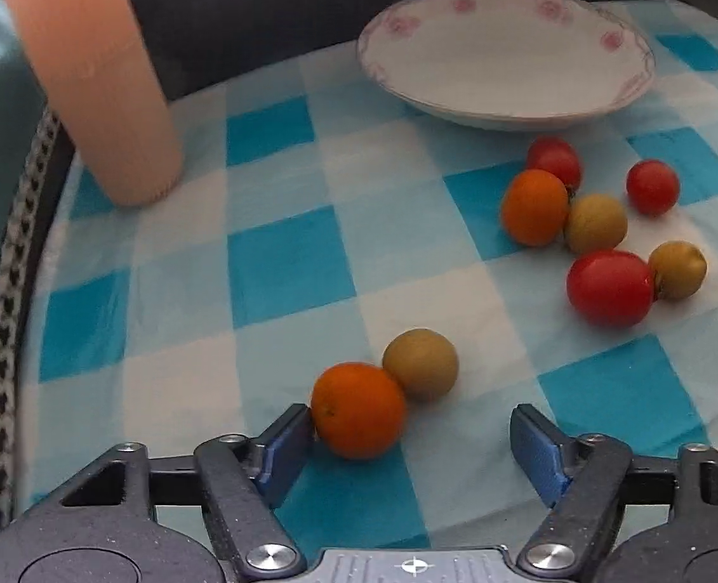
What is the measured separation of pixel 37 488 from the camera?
165 mm

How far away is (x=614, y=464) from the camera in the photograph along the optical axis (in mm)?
84

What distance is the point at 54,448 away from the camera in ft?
0.580

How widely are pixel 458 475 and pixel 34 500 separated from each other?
0.185 metres

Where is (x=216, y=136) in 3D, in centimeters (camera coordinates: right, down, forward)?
(-9.6, -10.2, 29.1)

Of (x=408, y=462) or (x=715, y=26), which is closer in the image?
(x=408, y=462)

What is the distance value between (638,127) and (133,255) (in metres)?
0.298

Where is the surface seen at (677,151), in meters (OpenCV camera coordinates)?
(0.180, -0.083, 0.219)

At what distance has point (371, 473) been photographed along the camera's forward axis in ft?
0.515

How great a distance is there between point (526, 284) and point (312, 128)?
16.3cm

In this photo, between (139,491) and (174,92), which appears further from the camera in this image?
(174,92)

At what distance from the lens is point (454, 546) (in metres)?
0.137

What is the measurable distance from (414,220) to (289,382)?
9.5cm

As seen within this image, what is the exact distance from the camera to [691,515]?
0.180ft

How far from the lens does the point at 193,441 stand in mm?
173

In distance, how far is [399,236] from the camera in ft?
0.708

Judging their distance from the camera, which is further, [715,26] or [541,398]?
[715,26]

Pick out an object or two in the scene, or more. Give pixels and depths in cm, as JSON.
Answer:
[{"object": "brown fruit", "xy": [420, 365], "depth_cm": 15.6}, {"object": "small orange", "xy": [360, 409], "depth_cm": 14.0}]
